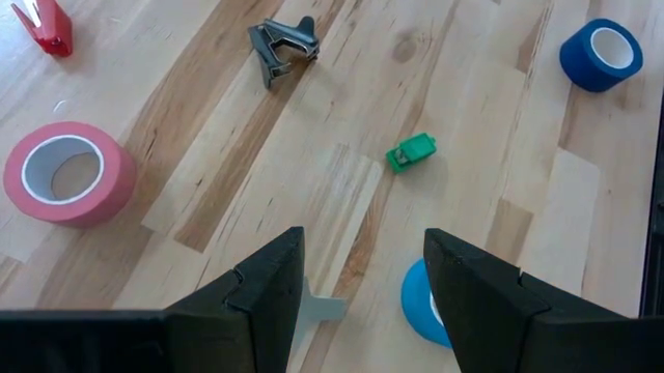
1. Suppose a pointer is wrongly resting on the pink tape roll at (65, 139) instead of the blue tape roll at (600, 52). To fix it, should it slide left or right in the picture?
Right
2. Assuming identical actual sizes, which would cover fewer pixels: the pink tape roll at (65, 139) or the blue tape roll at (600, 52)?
The blue tape roll
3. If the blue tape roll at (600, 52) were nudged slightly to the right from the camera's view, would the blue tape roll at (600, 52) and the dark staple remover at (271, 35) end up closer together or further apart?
Further apart
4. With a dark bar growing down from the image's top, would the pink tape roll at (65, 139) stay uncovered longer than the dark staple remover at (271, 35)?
Yes
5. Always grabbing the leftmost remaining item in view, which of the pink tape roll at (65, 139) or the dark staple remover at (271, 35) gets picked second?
The dark staple remover
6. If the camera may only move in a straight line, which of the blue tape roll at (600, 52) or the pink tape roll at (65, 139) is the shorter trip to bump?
The pink tape roll
